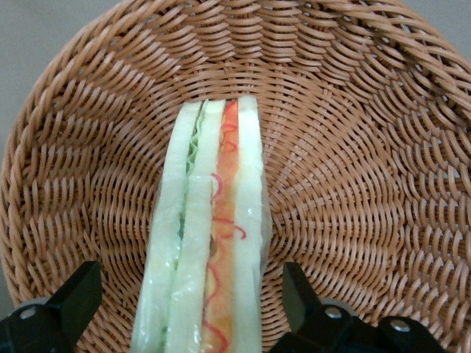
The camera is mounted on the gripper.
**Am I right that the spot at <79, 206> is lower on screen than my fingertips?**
No.

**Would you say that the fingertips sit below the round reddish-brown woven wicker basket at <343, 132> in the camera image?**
Yes.

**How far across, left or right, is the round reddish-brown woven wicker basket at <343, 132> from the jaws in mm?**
94mm to the right.

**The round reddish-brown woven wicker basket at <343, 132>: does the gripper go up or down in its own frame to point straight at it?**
Up.

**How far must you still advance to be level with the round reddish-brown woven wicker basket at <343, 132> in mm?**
Approx. 48mm.

